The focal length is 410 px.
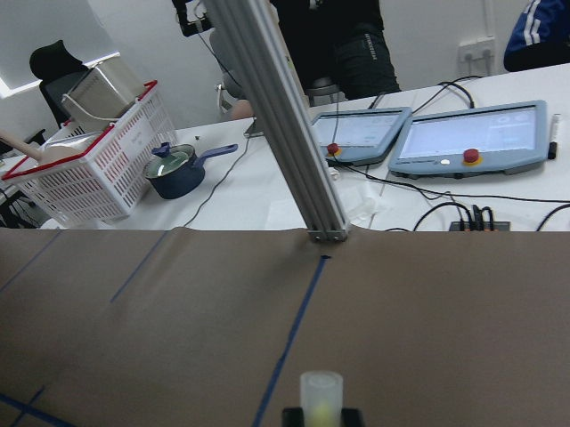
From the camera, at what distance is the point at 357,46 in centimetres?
142.2

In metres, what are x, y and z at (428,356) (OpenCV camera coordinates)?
(0.161, 0.163, 0.465)

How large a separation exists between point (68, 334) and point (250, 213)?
1.527 feet

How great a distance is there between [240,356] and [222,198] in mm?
615

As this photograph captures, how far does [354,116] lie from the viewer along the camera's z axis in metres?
1.126

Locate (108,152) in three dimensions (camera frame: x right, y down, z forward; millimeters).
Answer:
(-505, -169, 1169)

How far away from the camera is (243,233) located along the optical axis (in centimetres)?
78.2

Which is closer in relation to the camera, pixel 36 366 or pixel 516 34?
pixel 36 366

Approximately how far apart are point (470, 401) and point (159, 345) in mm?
444

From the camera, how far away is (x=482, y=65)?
214.2 centimetres

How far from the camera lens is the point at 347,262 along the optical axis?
2.043 feet

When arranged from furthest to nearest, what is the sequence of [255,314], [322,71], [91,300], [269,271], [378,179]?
1. [322,71]
2. [378,179]
3. [91,300]
4. [269,271]
5. [255,314]

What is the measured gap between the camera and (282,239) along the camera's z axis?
72.2 centimetres

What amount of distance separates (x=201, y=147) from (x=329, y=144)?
0.546 m

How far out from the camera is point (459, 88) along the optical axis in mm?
1070

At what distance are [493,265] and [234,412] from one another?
1.221ft

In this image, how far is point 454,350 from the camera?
18.10 inches

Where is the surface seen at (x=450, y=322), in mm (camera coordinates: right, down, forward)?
(194, 131, 487)

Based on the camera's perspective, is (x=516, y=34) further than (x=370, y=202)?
Yes

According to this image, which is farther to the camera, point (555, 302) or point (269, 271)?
point (269, 271)

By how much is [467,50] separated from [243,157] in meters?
1.525

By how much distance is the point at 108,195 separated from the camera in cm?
117.1

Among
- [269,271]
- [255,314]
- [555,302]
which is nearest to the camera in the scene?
[555,302]
